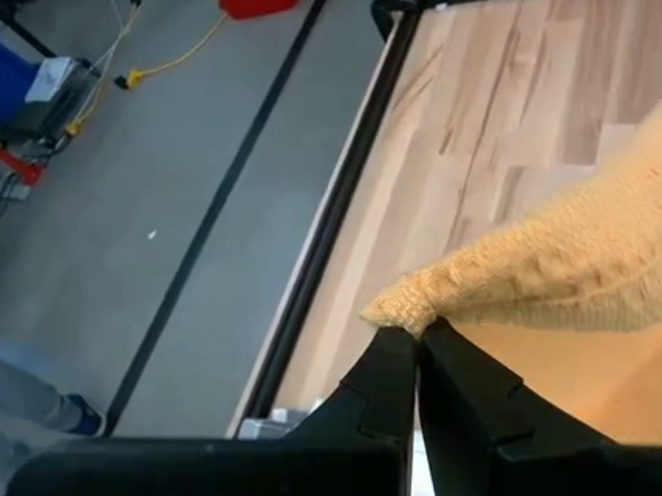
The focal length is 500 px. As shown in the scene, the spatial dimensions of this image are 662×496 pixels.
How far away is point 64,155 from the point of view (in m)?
2.96

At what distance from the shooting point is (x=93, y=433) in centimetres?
172.4

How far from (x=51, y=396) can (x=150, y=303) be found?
0.47m

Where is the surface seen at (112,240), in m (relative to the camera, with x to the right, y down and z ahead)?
(-0.983, -0.034, 2.304)

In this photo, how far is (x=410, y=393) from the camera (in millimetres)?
70

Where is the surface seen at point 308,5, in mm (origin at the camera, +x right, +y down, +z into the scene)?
(-111, -1234, 2568)

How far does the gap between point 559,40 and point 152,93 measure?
2664 mm

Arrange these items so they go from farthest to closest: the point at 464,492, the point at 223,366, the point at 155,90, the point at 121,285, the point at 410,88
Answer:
the point at 155,90 > the point at 121,285 > the point at 223,366 > the point at 410,88 > the point at 464,492

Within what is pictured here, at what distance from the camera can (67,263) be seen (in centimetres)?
237.3

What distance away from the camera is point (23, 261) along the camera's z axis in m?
2.55

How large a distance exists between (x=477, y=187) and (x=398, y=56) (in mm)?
268

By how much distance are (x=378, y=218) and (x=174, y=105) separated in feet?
7.76

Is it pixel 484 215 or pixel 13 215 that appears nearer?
pixel 484 215

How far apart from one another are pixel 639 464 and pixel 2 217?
344.4 centimetres

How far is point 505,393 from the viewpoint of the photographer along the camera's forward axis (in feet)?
0.23

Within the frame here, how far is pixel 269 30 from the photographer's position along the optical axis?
2616mm

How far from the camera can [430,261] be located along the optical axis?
1.765ft

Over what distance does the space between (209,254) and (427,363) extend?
6.340ft

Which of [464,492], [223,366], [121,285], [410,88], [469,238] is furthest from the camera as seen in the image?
[121,285]

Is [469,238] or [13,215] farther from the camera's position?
[13,215]

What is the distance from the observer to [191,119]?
252.9 cm

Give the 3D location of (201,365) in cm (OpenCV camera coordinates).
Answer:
(-42.7, 39.1, 167.6)

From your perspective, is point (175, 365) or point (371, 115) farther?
point (175, 365)
